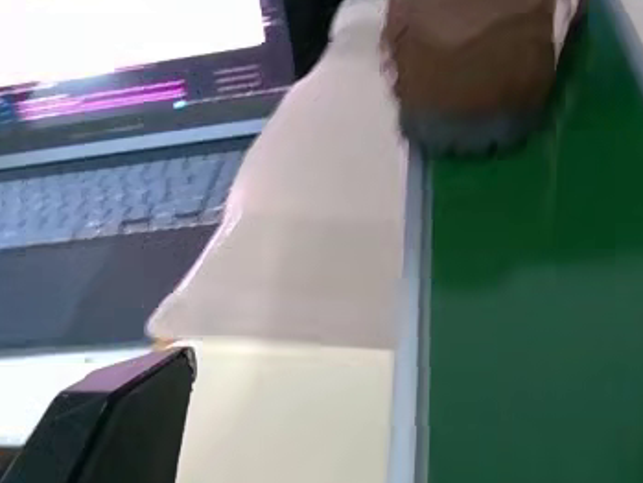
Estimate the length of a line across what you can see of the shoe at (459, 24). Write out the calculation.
Real span ≈ 6.3 cm
Opposite edges: (385, 24), (575, 24)
Apparent span = 575 − 385 = 190 px
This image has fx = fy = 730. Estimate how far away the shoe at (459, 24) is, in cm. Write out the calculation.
Depth = focal length × real span / apparent span = 730 × 6.3 / 190 = 24.2 cm
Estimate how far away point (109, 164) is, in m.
0.593
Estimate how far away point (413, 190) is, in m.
0.232
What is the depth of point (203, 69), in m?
0.557
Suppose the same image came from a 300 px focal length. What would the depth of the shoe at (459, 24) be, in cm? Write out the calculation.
Depth = focal length × real span / apparent span = 300 × 6.3 / 190 = 9.9 cm
